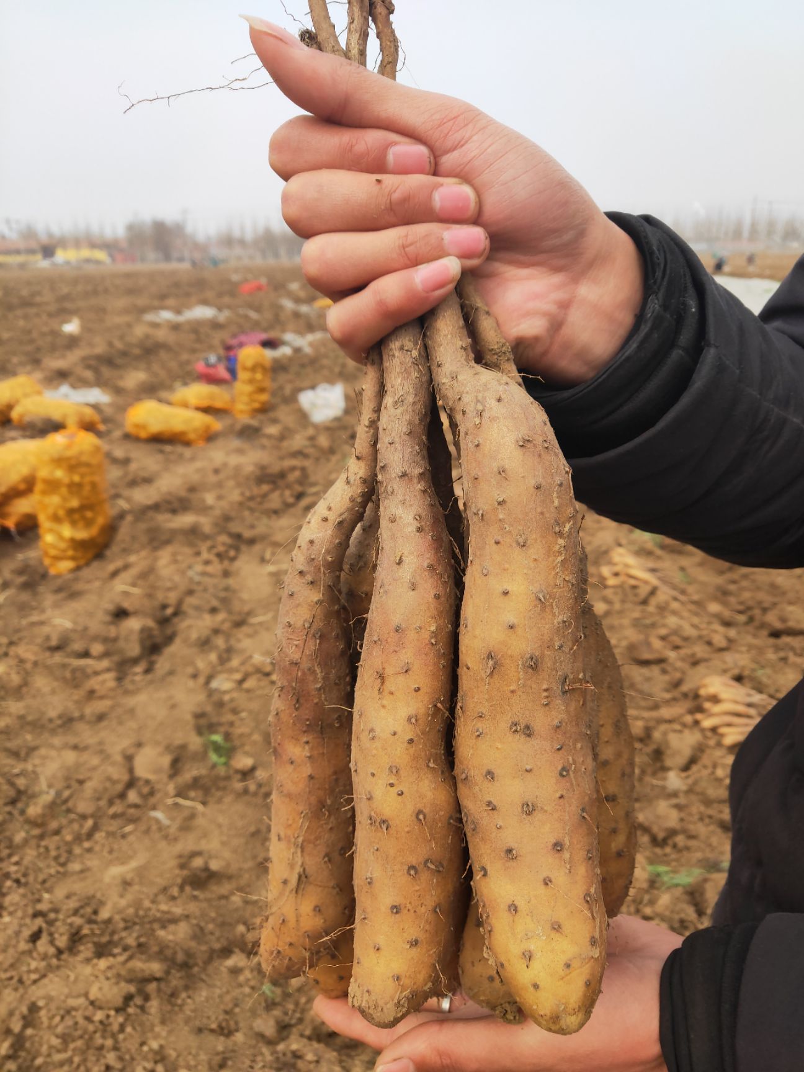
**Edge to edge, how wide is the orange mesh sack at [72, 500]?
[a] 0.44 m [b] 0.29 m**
b

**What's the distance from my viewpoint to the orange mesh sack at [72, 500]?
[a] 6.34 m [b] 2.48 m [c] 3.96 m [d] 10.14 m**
c

